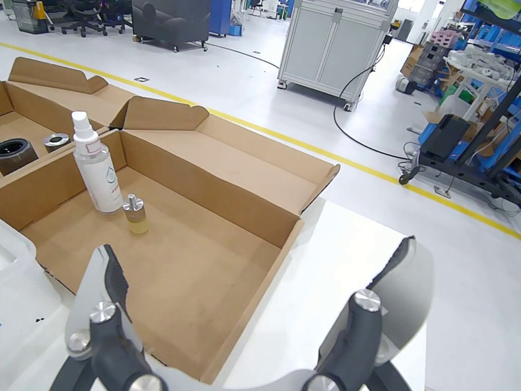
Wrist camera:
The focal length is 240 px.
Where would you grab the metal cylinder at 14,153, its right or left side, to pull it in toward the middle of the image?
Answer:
Right.
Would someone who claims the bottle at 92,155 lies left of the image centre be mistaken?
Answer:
No.
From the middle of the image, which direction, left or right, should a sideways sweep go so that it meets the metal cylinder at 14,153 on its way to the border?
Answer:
Left.
